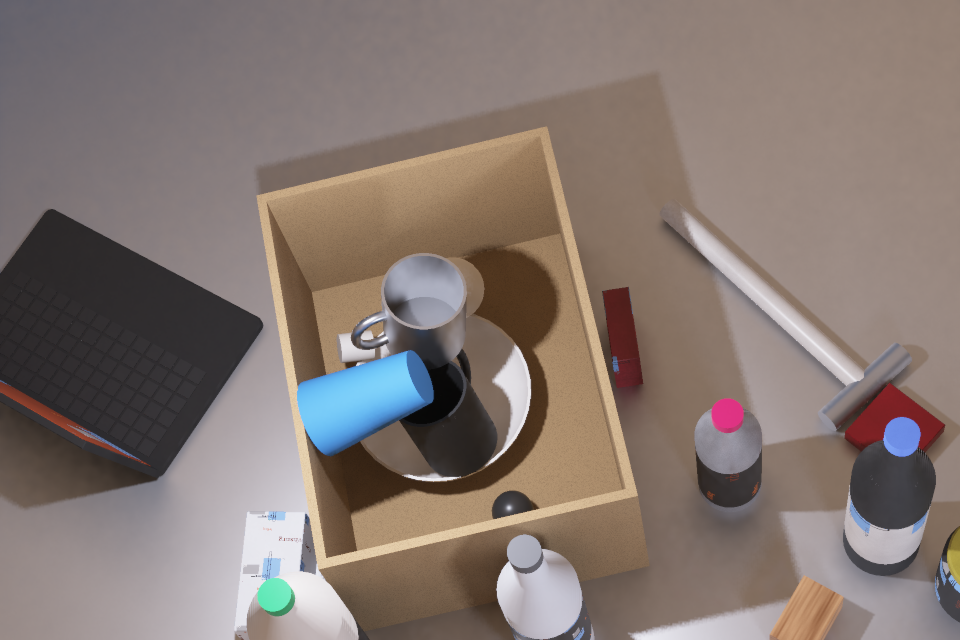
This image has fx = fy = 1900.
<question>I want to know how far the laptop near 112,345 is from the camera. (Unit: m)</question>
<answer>2.1 m</answer>
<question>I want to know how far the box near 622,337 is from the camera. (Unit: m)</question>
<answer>2.0 m</answer>
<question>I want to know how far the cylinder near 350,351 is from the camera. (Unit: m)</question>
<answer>2.0 m</answer>
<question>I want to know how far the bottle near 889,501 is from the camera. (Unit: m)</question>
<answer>1.7 m</answer>
